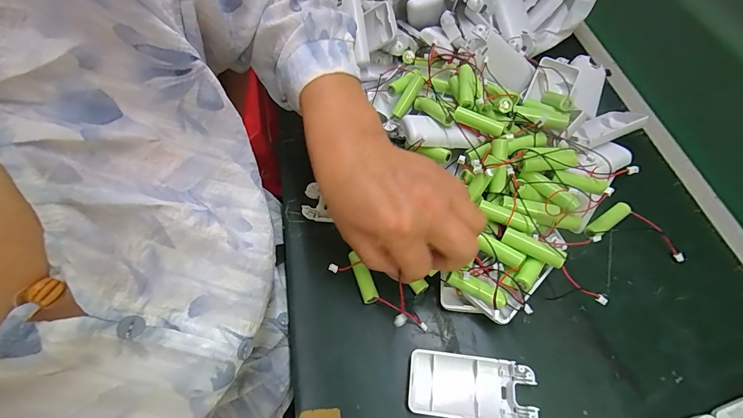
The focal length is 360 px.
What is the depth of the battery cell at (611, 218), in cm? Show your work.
Opposite edges: (588, 234), (628, 204)
Physical size ≈ 4.8 cm
Size in the image = √((628 - 588)² + (234 - 204)²) = 50 px
Distance from the camera = focal length · physical size / size in the image = 360 · 4.8 / 50 = 34.6 cm
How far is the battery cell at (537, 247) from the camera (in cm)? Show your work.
Opposite edges: (503, 234), (564, 262)
Physical size ≈ 5.5 cm
Size in the image = √((564 - 503)² + (262 - 234)²) = 67 px
Distance from the camera = focal length · physical size / size in the image = 360 · 5.5 / 67 = 29.6 cm
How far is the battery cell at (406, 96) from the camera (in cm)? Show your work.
Opposite edges: (421, 75), (395, 118)
Physical size ≈ 5.6 cm
Size in the image = √((421 - 395)² + (118 - 75)²) = 50 px
Distance from the camera = focal length · physical size / size in the image = 360 · 5.6 / 50 = 40.3 cm
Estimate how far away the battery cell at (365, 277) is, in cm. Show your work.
Opposite edges: (353, 251), (372, 303)
Physical size ≈ 5.2 cm
Size in the image = √((372 - 353)² + (303 - 251)²) = 55 px
Distance from the camera = focal length · physical size / size in the image = 360 · 5.2 / 55 = 34.0 cm
